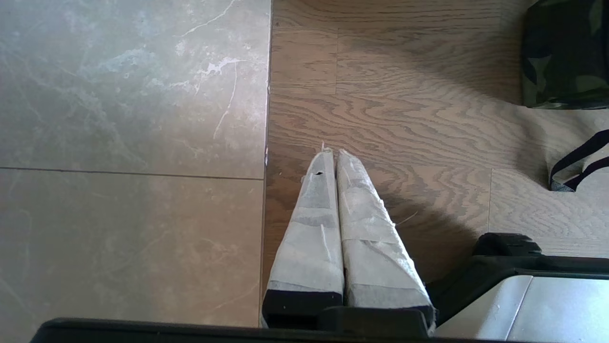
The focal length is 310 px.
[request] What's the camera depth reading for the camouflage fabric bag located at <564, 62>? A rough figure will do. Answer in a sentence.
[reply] The camera depth at the camouflage fabric bag located at <564, 62> is 19 inches.
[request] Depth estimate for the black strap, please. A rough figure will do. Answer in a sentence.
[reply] In camera coordinates, the black strap has a depth of 23 inches.
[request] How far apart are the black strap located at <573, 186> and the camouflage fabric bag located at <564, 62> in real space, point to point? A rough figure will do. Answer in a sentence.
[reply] Measured in 3D, the distance from the black strap located at <573, 186> to the camouflage fabric bag located at <564, 62> is 10 inches.
